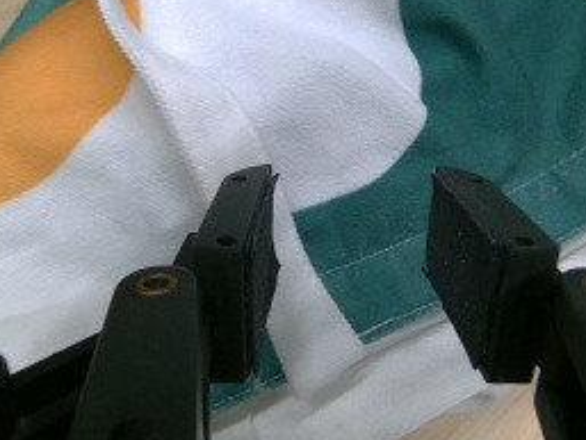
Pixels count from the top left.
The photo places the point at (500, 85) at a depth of sixteen centimetres.
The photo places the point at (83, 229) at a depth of fourteen centimetres.
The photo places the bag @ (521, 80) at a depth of seventeen centimetres.
